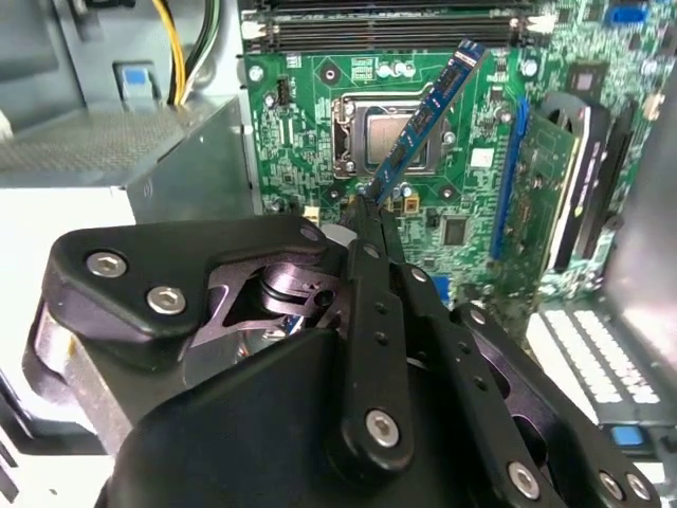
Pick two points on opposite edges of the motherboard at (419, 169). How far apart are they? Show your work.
True size ≈ 24.4 cm
Edge pixels: (257, 169), (637, 169)
Size in the image = 637 - 257 = 380 px
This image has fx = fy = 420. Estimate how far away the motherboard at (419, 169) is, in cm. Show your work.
Distance from the camera = focal length * true size / size in the image = 420 * 24.4 / 380 = 27.0 cm
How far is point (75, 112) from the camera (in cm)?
23.5
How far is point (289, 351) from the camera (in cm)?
8.1
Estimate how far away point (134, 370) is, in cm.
7.1
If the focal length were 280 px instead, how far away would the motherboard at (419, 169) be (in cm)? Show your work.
Distance from the camera = focal length * true size / size in the image = 280 * 24.4 / 380 = 18.0 cm
